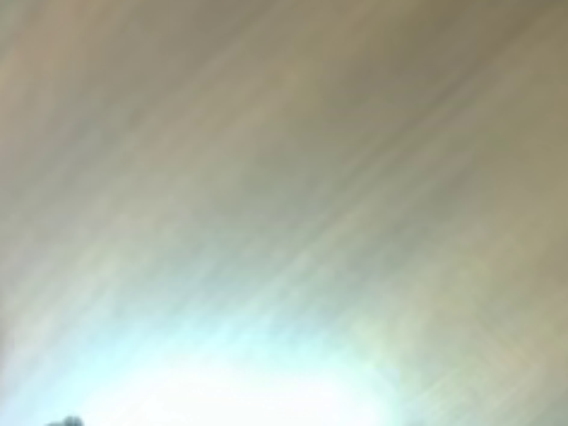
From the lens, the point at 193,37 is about 47.4 centimeters away.
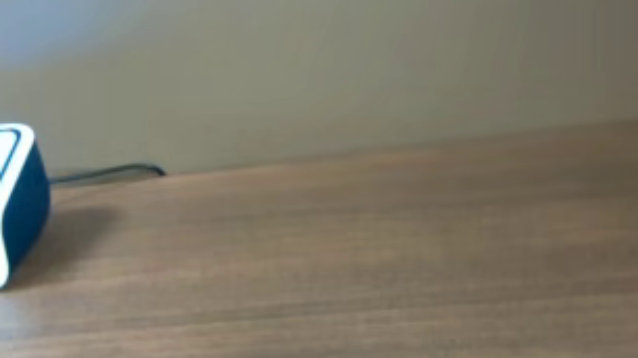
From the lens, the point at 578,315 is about 40.4 centimeters away.
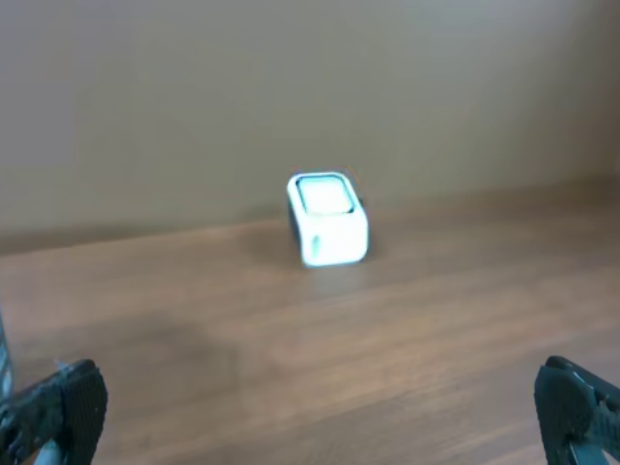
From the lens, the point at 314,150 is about 67.0 centimeters away.
